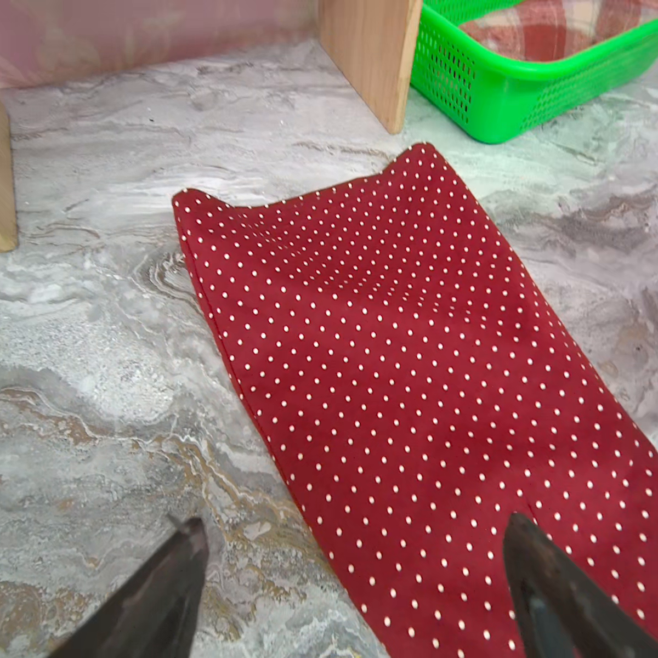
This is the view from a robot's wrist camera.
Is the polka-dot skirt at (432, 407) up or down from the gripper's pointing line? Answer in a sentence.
Go down.
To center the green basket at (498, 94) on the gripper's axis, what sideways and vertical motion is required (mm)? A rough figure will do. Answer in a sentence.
The gripper should go 136 mm to the right and 111 mm up.
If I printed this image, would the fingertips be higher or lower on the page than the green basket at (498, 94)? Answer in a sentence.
The fingertips are lower in the image.
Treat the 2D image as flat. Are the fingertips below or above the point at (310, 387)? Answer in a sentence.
The fingertips appear below the point at (310, 387) in the 2D image.
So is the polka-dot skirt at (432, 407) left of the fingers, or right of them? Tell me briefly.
Right, as far as I can tell.
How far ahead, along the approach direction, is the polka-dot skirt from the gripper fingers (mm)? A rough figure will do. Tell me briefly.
About 148 mm.
